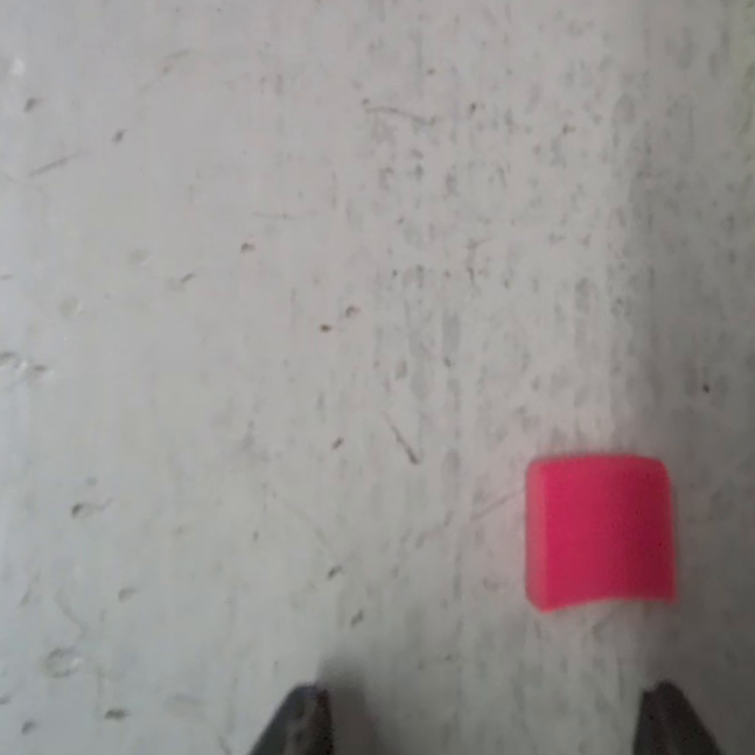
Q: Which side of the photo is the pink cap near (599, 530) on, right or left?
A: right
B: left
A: A
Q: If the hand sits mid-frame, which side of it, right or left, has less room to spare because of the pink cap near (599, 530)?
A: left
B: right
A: B
